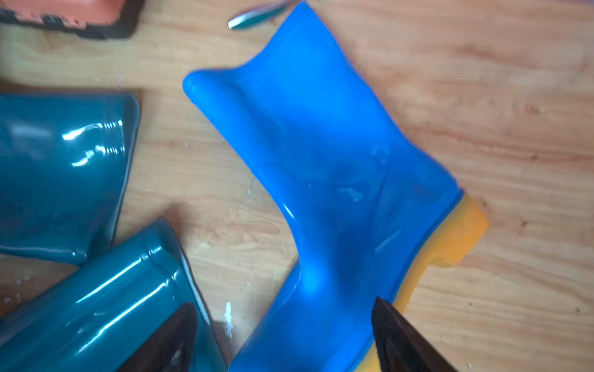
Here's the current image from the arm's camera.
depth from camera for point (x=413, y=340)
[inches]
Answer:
2.8 in
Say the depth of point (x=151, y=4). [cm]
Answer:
29.6 cm
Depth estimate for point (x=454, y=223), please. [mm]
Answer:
174 mm
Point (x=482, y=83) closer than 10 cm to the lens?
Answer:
No
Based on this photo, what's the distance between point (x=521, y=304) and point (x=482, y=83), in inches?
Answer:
8.9 in
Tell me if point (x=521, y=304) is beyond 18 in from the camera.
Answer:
No
